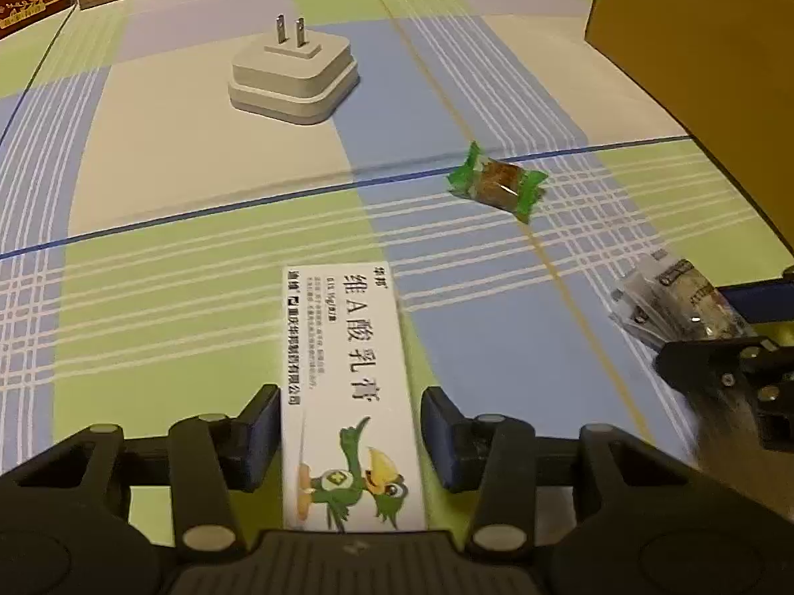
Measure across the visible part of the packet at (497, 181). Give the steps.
Actual size: about 4.1 cm
Edge pixels: (460, 165), (537, 199)
Apparent size = sqrt((537 - 460)^2 + (199 - 165)^2) = 84 px
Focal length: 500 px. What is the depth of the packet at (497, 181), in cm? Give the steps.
Depth = focal length * actual size / apparent size = 500 * 4.1 / 84 = 24.4 cm
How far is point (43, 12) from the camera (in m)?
0.367
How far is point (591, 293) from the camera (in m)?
0.201
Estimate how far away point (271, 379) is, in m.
0.176
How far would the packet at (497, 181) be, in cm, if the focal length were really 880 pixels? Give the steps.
Depth = focal length * actual size / apparent size = 880 * 4.1 / 84 = 43.0 cm
